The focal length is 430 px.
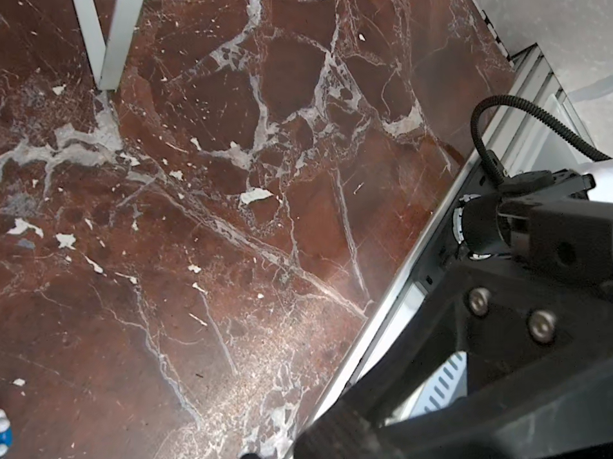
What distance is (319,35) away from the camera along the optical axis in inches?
16.75

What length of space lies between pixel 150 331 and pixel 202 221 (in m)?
0.082

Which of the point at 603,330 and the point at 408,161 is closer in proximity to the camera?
the point at 603,330

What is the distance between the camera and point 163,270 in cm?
33.8

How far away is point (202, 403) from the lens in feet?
1.107

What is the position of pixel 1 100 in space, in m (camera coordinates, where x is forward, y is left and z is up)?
(0.309, 0.187, 0.076)

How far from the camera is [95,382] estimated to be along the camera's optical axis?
311 millimetres

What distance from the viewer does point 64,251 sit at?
313 millimetres

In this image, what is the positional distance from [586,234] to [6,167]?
328mm

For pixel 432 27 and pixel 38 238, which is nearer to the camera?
pixel 38 238

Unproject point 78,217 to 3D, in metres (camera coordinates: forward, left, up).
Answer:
(0.319, 0.147, 0.008)

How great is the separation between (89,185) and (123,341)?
10.2 centimetres

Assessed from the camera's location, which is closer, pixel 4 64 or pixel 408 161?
pixel 4 64

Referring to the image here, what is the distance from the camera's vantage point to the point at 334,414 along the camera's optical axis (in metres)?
0.094

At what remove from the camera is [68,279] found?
0.312m

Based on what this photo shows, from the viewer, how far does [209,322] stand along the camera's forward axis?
0.347 meters

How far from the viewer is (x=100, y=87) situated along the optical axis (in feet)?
1.066

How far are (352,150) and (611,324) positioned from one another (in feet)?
1.163

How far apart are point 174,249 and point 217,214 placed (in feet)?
0.135

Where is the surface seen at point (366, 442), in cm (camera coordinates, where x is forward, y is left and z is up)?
(8.5, -1.2, -3.9)

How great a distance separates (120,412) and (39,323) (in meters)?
0.074

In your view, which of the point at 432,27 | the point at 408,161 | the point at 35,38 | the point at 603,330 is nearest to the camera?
the point at 603,330

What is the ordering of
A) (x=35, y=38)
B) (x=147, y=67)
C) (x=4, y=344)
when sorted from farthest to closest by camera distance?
(x=147, y=67)
(x=35, y=38)
(x=4, y=344)
